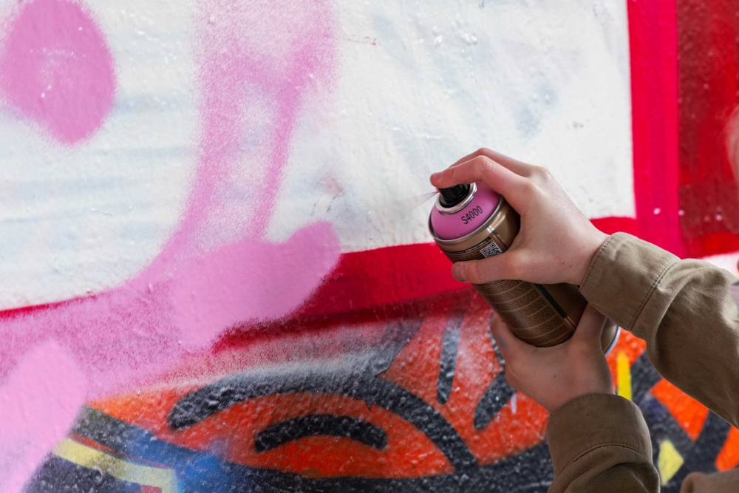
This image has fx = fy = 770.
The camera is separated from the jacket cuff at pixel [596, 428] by 61 centimetres.
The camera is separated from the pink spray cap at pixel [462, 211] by 57 centimetres.
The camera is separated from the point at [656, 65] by 85 centimetres.
